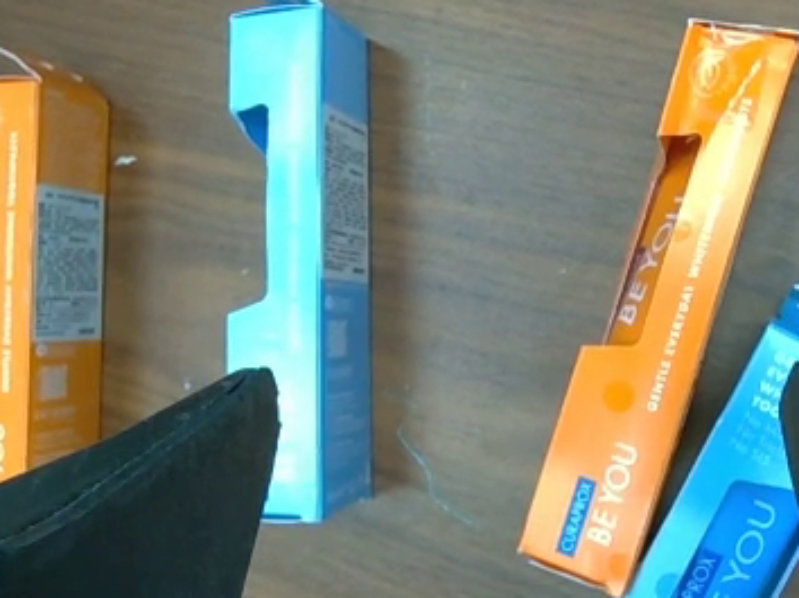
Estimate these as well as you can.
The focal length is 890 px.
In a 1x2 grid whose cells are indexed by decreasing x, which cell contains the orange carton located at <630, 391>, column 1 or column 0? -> column 0
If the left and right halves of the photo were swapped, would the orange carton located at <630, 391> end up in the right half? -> no
